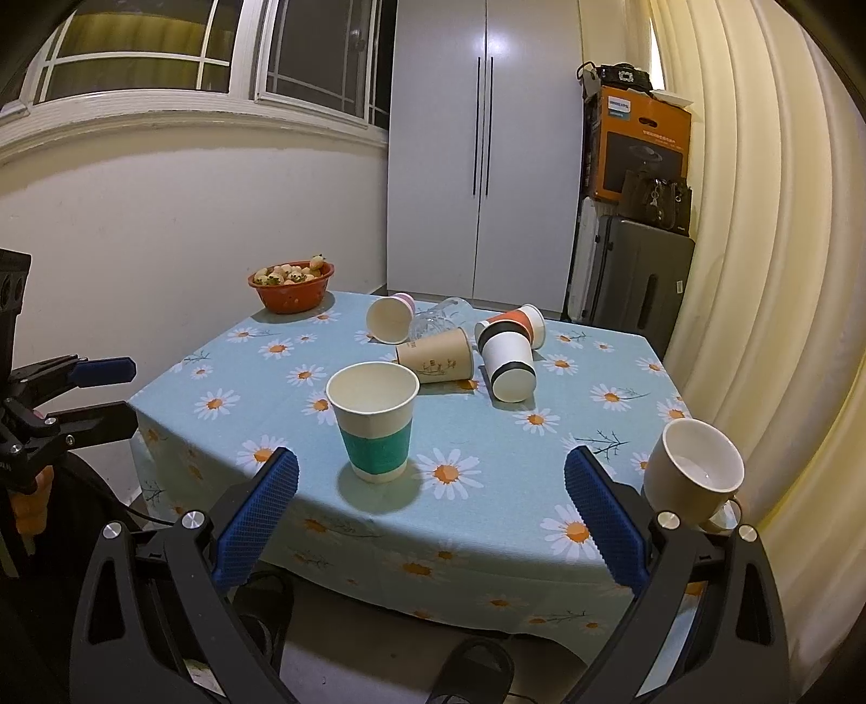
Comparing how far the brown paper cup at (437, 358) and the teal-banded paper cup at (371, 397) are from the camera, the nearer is the teal-banded paper cup.
